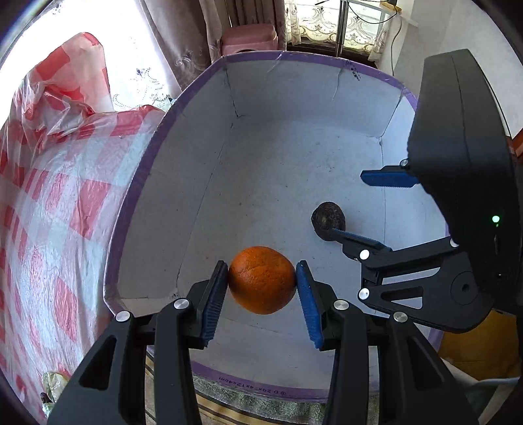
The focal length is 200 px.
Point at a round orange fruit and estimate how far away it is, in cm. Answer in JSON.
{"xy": [262, 279], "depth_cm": 10.6}
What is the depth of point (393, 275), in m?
0.103
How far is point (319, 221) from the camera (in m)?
0.208
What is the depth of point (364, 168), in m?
0.248
